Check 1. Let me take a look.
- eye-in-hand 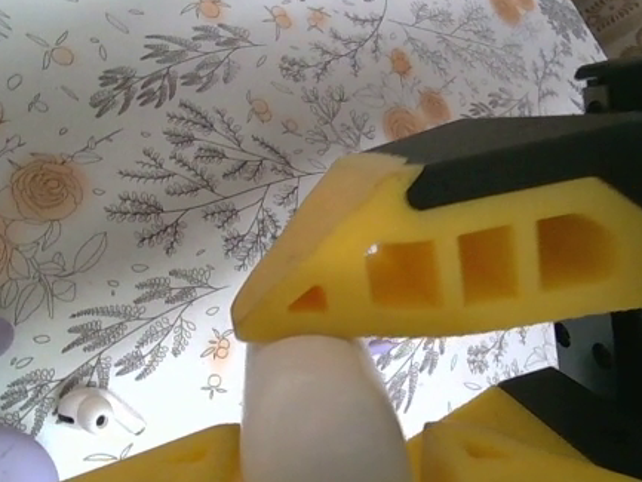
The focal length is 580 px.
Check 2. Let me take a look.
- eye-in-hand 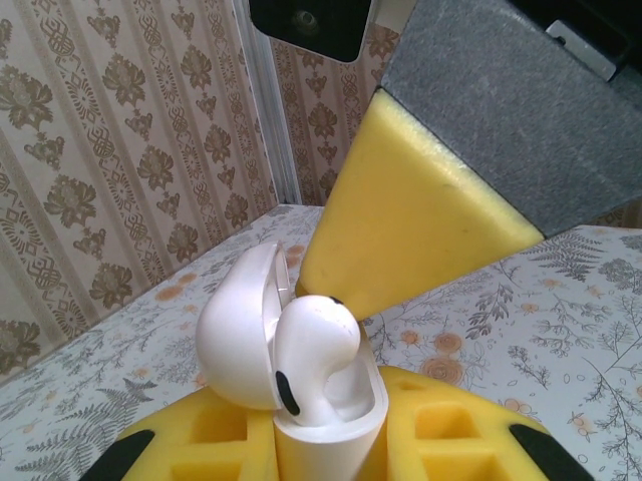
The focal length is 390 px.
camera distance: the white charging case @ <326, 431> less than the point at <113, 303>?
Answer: Yep
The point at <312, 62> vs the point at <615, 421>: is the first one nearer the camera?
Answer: Nope
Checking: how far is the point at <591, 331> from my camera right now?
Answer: Its depth is about 37.9 cm.
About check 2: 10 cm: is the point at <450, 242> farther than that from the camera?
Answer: Nope
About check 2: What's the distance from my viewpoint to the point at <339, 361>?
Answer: 6.5 cm or so.
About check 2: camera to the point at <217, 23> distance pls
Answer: It's roughly 70.5 cm from the lens.
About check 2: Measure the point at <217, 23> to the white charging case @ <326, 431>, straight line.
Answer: Just about 79.6 cm.
